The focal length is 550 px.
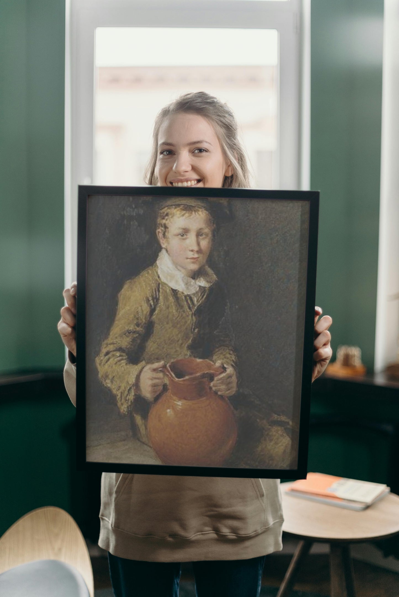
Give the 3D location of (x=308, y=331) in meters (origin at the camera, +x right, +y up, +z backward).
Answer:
(0.17, -0.05, -0.87)

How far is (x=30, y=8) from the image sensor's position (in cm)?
238

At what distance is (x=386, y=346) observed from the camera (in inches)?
97.6

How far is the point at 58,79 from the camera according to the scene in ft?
7.80

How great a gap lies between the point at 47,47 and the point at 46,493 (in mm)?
1958

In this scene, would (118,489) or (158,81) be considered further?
(158,81)

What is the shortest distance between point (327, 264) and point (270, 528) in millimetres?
1646

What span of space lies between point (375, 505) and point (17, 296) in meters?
1.65

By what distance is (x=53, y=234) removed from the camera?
2.43m

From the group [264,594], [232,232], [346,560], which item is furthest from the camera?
[264,594]

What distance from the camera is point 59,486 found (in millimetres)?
2434

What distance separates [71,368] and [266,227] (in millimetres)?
441

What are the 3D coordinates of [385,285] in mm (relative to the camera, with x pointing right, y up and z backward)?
(825, 59, -2430)

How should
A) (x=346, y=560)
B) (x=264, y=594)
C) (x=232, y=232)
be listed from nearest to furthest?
(x=232, y=232), (x=346, y=560), (x=264, y=594)

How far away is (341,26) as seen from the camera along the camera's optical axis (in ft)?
7.89

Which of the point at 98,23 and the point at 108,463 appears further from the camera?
the point at 98,23

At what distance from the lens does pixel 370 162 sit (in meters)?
2.41

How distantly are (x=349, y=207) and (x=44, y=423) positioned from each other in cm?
168

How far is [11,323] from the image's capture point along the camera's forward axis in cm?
238

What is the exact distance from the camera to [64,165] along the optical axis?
2.40 metres

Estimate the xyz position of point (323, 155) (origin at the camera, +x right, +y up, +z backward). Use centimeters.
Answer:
(56, 64, -245)

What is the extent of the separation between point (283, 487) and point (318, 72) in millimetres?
1750

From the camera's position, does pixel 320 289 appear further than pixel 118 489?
Yes
